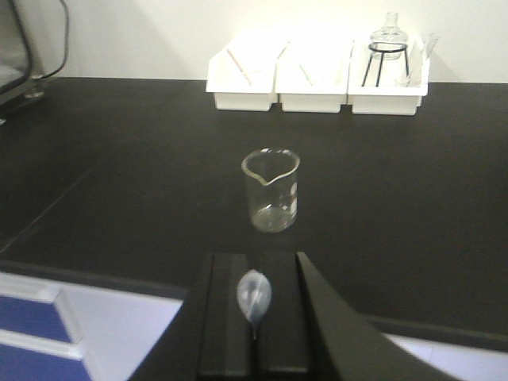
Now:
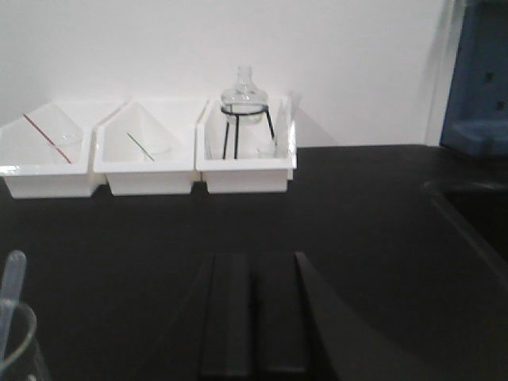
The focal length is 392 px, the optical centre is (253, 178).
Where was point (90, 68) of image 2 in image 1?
[264, 13]
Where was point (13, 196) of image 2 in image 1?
[217, 107]
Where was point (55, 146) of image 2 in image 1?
[243, 72]
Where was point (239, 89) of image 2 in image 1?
[385, 31]
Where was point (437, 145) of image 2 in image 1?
out of view
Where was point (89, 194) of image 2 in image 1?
[267, 109]
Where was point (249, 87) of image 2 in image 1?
[394, 30]
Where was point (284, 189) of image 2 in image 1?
[413, 113]
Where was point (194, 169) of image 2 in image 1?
[345, 93]
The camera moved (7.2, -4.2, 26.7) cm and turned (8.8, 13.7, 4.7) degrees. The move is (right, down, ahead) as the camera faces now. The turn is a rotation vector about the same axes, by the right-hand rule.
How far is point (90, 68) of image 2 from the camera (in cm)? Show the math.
In image 1: (264, 13)
Lens distortion: small
With the camera's turn undone = (264, 13) rotated by (-8.8, -13.7, -4.7) degrees = (160, 81)
Shift in x = 160 - 90 = 70 px
Pixels from centre = 160 - 253 = -93 px
Depth = (focal length × move right - pixels from centre × move ahead) / shift = (392 × 7.2 - (-93) × 26.7) / 70 = (2822.4 - (-2483.1)) / 70 = 5305.5 / 70 = 75.8 cm
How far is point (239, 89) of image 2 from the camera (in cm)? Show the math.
In image 1: (385, 31)
Lens distortion: small
With the camera's turn undone = (385, 31) rotated by (-8.8, -13.7, -4.7) degrees = (274, 96)
Shift in x = 274 - 239 = 35 px
Pixels from centre = 274 - 253 = 21 px
Depth = (focal length × move right - pixels from centre × move ahead) / shift = (392 × 7.2 - 21 × 26.7) / 35 = (2822.4 - 560.7) / 35 = 2261.7 / 35 = 64.6 cm
